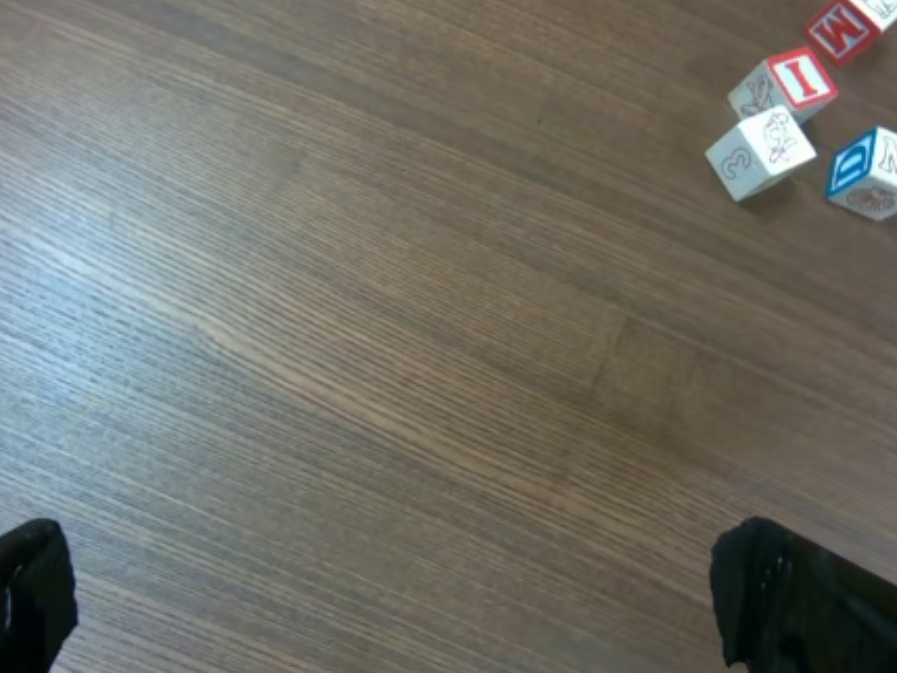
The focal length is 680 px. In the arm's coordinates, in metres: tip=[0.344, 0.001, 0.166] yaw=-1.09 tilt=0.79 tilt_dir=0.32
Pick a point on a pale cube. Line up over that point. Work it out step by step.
Pale cube: pixel (764, 149)
Where the gripper would land: (331, 545)
Error right in the picture ≈ 0.191 m
Error up in the picture ≈ 0.174 m
Picture right, in the arm's axes = (cos(yaw), sin(yaw)) = (cos(-1.09), sin(-1.09)) = (0.462, -0.887)
Picture up, in the arm's axes = (-sin(yaw), cos(yaw)) = (0.887, 0.462)
Move = error right * picture right + error up * picture up = 0.191 * (0.462, -0.887) + 0.174 * (0.887, 0.462) = (0.243, -0.089) m
Goal = tip + move = (0.344, 0.001) + (0.243, -0.089) = (0.587, -0.088) m
Distance to move = sqrt(0.243^2 + (-0.089)^2) = 0.259 m
Lined up before moving (within 0.02 m)? 0.259 >= 0.02, so no
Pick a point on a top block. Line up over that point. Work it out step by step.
Top block: pixel (870, 3)
Where the gripper would land: (331, 545)
Error right in the picture ≈ 0.267 m
Error up in the picture ≈ 0.268 m
Picture right, in the arm's axes = (cos(yaw), sin(yaw)) = (cos(-1.09), sin(-1.09)) = (0.462, -0.887)
Picture up, in the arm's axes = (-sin(yaw), cos(yaw)) = (0.887, 0.462)
Move = error right * picture right + error up * picture up = 0.267 * (0.462, -0.887) + 0.268 * (0.887, 0.462) = (0.361, -0.113) m
Goal = tip + move = (0.344, 0.001) + (0.361, -0.113) = (0.705, -0.112) m
Distance to move = sqrt(0.361^2 + (-0.113)^2) = 0.378 m
Lined up before moving (within 0.02 m)? 0.378 >= 0.02, so no
